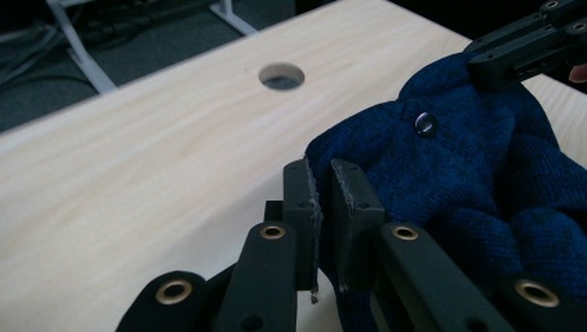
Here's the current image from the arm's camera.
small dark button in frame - yes
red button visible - no
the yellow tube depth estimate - can't see any yellow tube
